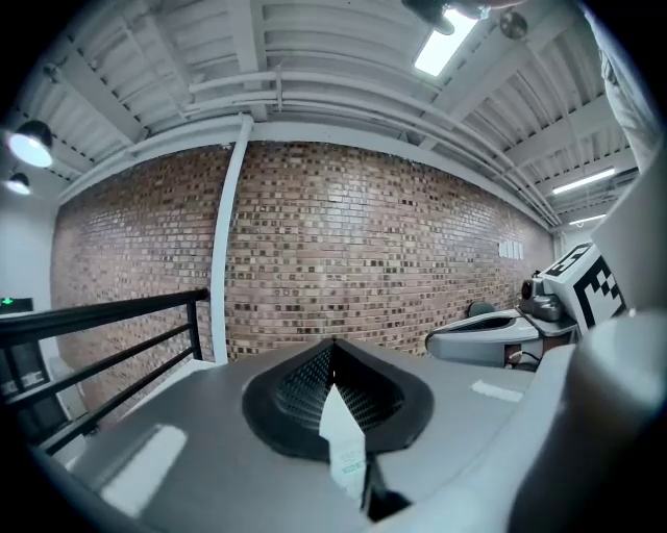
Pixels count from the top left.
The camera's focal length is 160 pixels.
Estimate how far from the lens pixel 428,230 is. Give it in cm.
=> About 143.2 cm
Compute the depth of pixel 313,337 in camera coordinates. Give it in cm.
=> About 118.7 cm
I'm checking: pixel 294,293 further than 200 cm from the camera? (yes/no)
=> No
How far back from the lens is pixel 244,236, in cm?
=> About 113.7 cm
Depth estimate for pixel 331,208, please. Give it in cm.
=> About 127.3 cm
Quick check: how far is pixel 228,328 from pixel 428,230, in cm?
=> About 202.3 cm
